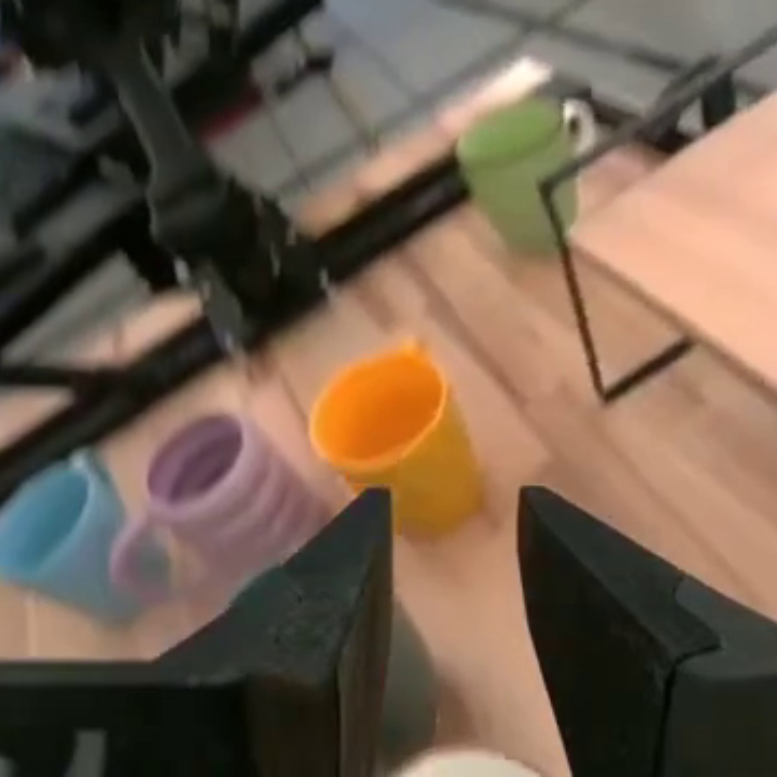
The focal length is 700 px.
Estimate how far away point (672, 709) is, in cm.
6.0
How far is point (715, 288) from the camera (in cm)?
31.0
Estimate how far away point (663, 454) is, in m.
0.434
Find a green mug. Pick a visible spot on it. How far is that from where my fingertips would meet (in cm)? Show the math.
Where the fingertips would meet: pixel (462, 510), depth ≈ 10.9 cm
Green mug: pixel (538, 130), depth ≈ 54.1 cm
Ahead = object depth − fingertip depth = 54.1 − 10.9 = 43.2 cm
Right of the fingertips ≈ 10.1 cm
Down from the fingertips ≈ -22.1 cm
Total distance = √(ahead² + right² + down²) = √(43.2² + 10.1² + (-22.1)²) = 49.6 cm
